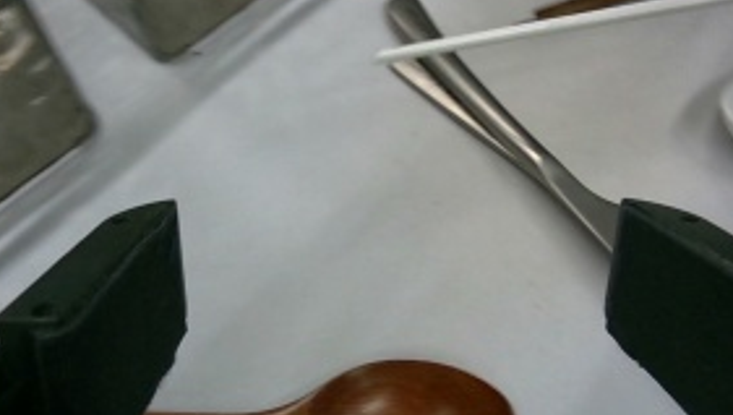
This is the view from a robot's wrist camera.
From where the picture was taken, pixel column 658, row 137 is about 243 millimetres away.
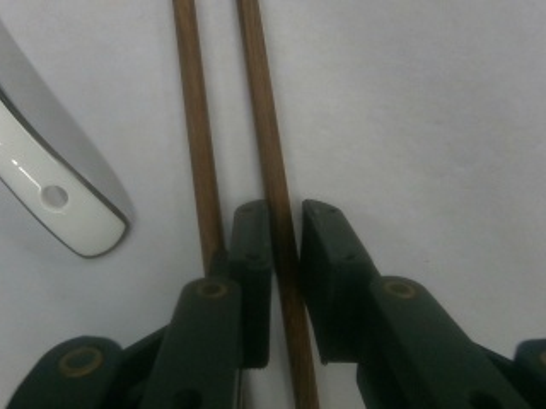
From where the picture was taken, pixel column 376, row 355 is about 63 millimetres away.
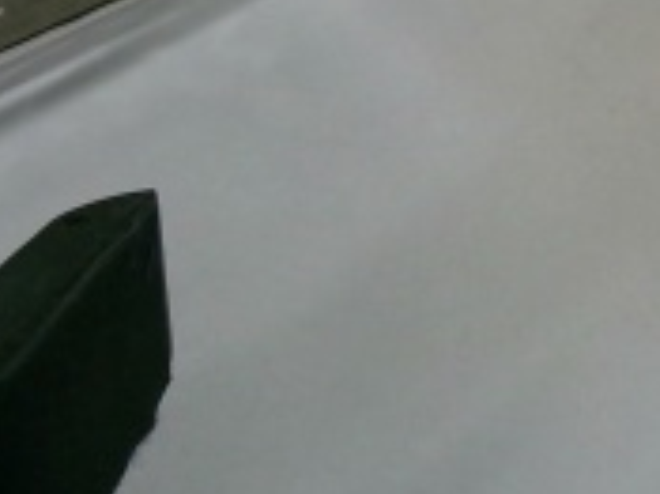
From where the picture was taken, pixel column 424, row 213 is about 224 millimetres away.
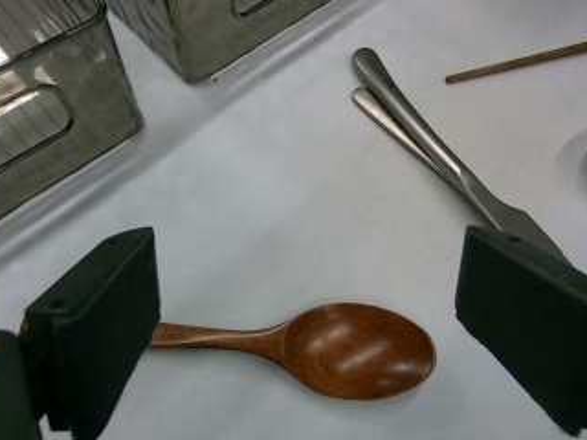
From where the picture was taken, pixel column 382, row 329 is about 179 millimetres away.
